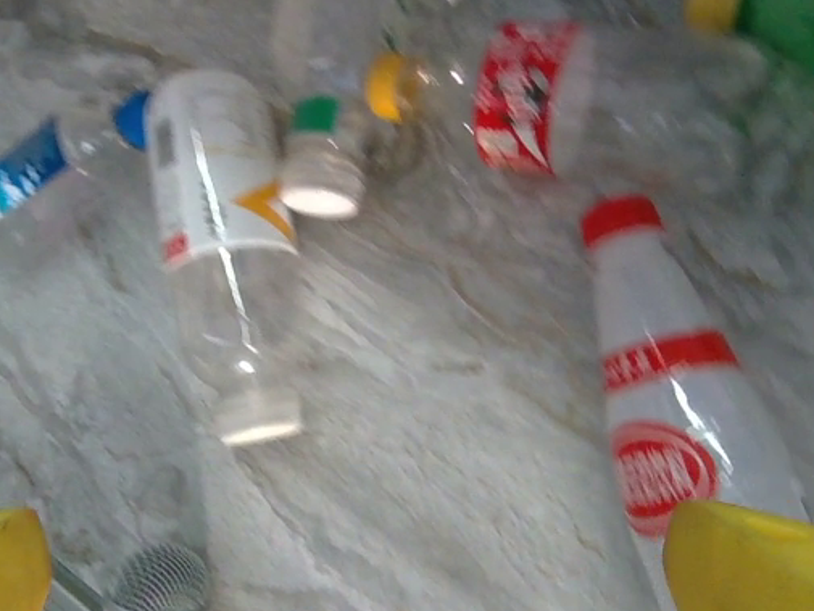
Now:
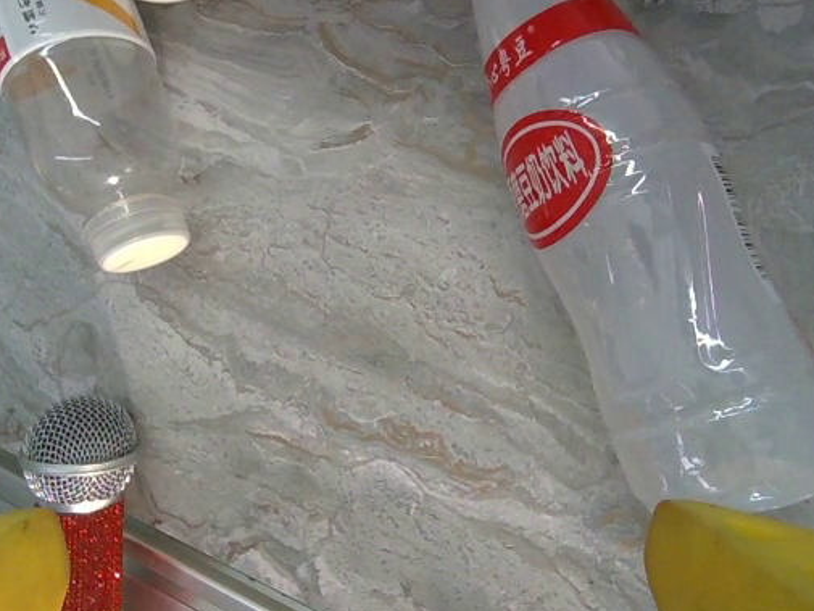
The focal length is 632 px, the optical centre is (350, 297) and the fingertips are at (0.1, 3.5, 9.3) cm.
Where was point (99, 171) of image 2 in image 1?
[239, 357]
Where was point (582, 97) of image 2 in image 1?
[693, 419]
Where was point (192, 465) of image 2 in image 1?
out of view
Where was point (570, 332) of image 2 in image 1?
[645, 597]
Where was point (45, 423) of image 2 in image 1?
[136, 569]
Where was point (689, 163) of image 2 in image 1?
[779, 495]
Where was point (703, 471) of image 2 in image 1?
out of view
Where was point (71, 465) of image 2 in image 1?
out of view
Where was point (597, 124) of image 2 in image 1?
[703, 446]
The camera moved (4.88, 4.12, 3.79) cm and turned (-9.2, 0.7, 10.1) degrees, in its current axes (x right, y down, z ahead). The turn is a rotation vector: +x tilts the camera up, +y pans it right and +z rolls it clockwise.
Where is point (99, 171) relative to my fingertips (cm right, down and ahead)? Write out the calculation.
Same point in image 1: (239, 357)
Lens distortion: small
With the camera's turn undone = (239, 357) rotated by (9.2, -0.7, -10.1) degrees = (235, 275)
Parallax in x = 235 - 99 = 136 px
Pixels from centre = 235 - 350 = -115 px
Depth = (focal length * move right - pixels from centre * move ahead) / parallax = (632 * 4.88 - (-115) * 3.79) / 136 = (3084.16 - (-435.85)) / 136 = 3520.01 / 136 = 25.9 cm
Right of the camera = (x - centre x) * depth / focal length = (99 - 350) * 25.9 / 632 = -10.3 cm
Down from the camera = (y - centre y) * depth / focal length = (171 - 297) * 25.9 / 632 = -5.2 cm
From the fingertips = (right, down, depth) - fingertips = (-10.3, -5.2, 25.9) - (0.1, 3.5, 9.3) = (-10.4, -8.7, 16.6) cm
Would closing now pinch that exact spot? no
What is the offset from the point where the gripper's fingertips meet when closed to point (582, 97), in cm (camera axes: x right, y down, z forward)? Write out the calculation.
Same point in image 1: (693, 419)
Lens distortion: small
With the camera's turn undone = (693, 419) rotated by (9.2, -0.7, -10.1) degrees = (687, 256)
Parallax in y = 256 - 97 = 159 px
Pixels from centre = 256 - 297 = -41 px
Depth = (focal length * move down - pixels from centre * move ahead) / parallax = (632 * 4.12 - (-41) * 3.79) / 159 = (2603.84 - (-155.39)) / 159 = 2759.23 / 159 = 17.4 cm
Right of the camera = (x - centre x) * depth / focal length = (582 - 350) * 17.4 / 632 = 6.4 cm
Down from the camera = (y - centre y) * depth / focal length = (97 - 297) * 17.4 / 632 = -5.5 cm
From the fingertips = (right, down, depth) - fingertips = (6.4, -5.5, 17.4) - (0.1, 3.5, 9.3) = (6.3, -9.0, 8.1) cm
Would closing now pinch that exact spot? no
